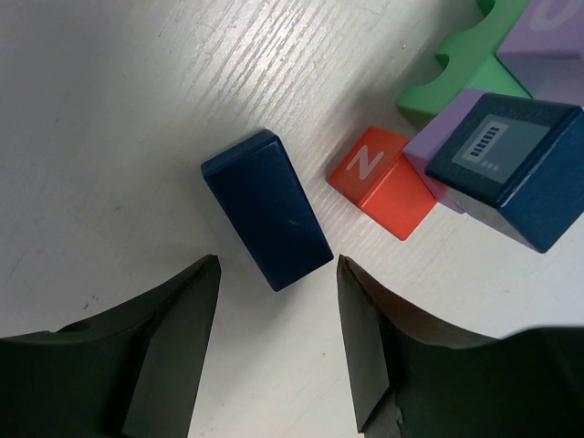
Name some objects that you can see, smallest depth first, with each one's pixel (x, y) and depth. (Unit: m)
1. dark blue block: [516, 165], 0.084 m
2. purple block: [544, 50], 0.101 m
3. purple block: [424, 147], 0.113 m
4. green puzzle piece: [467, 57], 0.125 m
5. red cube: [376, 175], 0.126 m
6. dark blue block: [255, 181], 0.128 m

